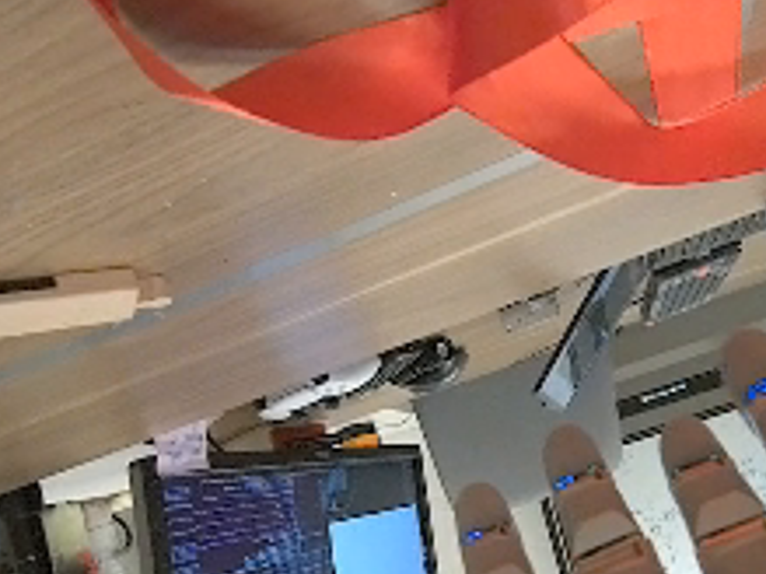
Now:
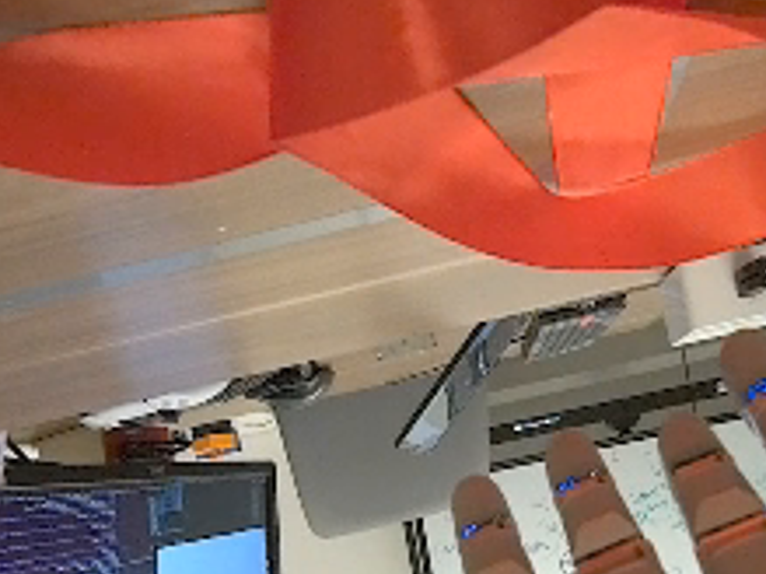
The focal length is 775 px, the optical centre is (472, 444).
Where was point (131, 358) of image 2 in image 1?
[315, 329]
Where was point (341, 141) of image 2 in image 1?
[491, 96]
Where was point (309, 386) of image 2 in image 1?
[447, 367]
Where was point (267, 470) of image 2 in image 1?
[413, 452]
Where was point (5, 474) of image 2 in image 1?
[208, 460]
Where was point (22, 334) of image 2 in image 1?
[242, 309]
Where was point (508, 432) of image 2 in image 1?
[636, 404]
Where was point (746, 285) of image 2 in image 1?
out of view
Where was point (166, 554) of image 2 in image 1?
[336, 528]
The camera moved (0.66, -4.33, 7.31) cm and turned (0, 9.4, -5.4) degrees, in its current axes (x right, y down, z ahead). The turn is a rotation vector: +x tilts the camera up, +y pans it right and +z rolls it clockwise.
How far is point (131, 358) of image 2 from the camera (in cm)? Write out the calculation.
Same point in image 1: (315, 329)
Lens distortion: small, but non-square pixels can throw off triangulation
Depth ≈ 44.7 cm
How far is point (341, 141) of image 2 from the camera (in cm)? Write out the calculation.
Same point in image 1: (491, 96)
Lens distortion: small, but non-square pixels can throw off triangulation
Depth ≈ 21.2 cm
